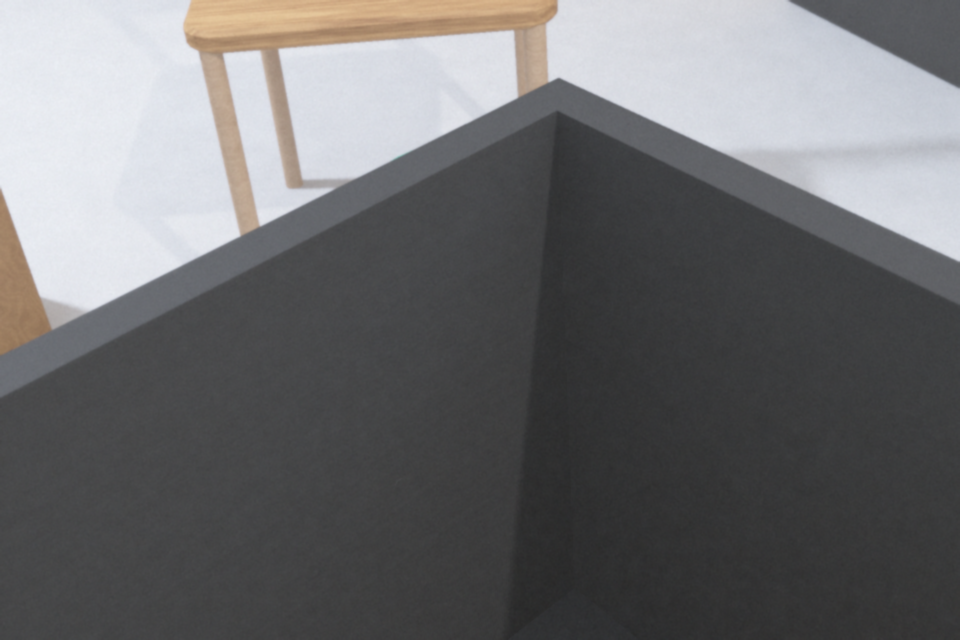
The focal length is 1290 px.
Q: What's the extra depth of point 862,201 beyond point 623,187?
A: 1.63 m
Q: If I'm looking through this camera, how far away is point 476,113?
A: 2.21 m
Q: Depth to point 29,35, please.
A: 2.58 m
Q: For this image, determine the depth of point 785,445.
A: 0.28 m
